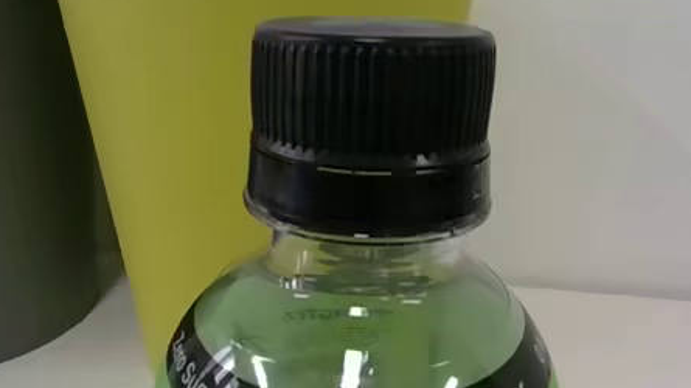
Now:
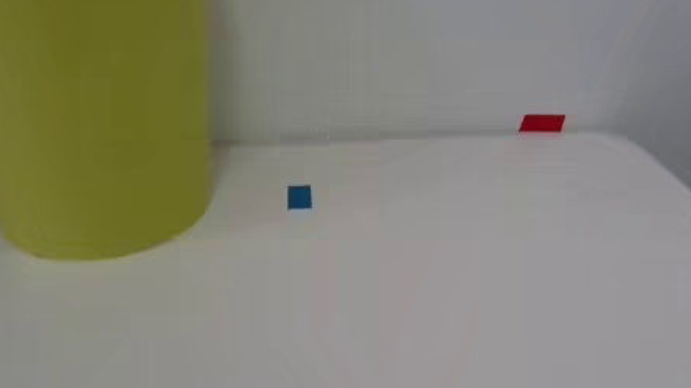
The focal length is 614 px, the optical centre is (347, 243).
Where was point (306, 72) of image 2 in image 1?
[542, 200]
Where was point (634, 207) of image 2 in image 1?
out of view
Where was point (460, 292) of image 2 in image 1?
out of view
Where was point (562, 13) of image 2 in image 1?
out of view
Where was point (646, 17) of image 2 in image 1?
out of view
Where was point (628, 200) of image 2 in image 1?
out of view
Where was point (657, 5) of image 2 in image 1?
out of view
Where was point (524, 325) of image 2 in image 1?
out of view
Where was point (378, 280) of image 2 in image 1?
out of view
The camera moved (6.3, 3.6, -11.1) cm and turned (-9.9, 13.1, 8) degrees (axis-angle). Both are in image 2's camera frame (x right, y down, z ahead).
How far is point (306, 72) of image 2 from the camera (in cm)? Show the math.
In image 1: (542, 200)
Lens distortion: small
Corrected for the turn = (542, 200) rotated by (9.9, -13.1, -8) degrees = (384, 78)
Shift in x = 384 − 306 = 78 px
Pixels from centre = 384 − 347 = 37 px
Depth = (focal length × move right − pixels from centre × move ahead) ÷ shift = (614 × 6.3 − 37 × (-11.1)) ÷ 78 = (3868.2 − (-410.7)) ÷ 78 = 4278.9 ÷ 78 = 54.9 cm
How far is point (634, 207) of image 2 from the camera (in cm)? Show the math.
In image 1: out of view, so can't triangulate
Depth ≈ 48.8 cm
